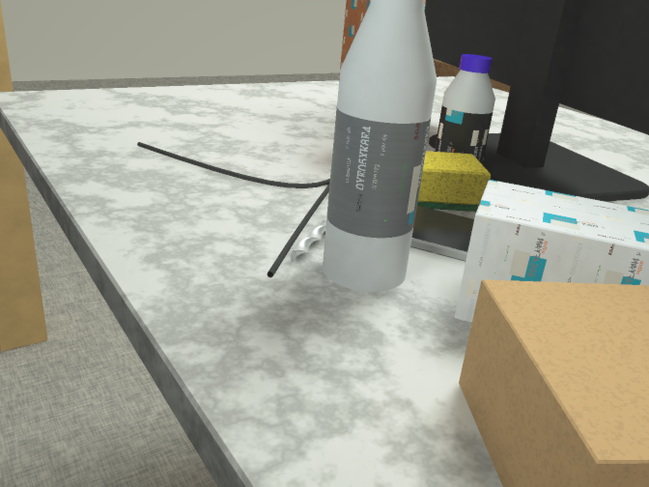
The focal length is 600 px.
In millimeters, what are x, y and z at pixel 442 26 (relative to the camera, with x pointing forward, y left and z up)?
(834, -165, 303)

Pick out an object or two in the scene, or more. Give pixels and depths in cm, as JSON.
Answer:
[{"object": "monitor", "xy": [617, 77], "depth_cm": 56.3}, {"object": "bottle", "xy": [467, 109], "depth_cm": 58.7}]

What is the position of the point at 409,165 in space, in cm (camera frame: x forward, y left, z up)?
(36.9, -5.2, 4.8)

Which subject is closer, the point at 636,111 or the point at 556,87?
the point at 636,111

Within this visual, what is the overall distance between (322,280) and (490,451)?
173mm

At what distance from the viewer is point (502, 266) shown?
355 millimetres

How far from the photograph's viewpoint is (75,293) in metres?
1.787

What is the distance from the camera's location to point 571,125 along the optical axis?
3.014 feet

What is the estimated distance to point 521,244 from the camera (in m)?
0.346

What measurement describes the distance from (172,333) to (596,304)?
224mm

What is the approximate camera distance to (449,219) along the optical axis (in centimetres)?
50.7

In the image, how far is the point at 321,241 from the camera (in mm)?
468

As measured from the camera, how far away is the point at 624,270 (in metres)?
0.330

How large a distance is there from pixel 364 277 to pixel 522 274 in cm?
10.1

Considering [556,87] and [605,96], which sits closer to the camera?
[605,96]

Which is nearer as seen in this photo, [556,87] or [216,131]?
[556,87]

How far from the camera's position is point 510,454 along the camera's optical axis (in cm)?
25.1

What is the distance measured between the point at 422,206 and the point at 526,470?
1.098 ft
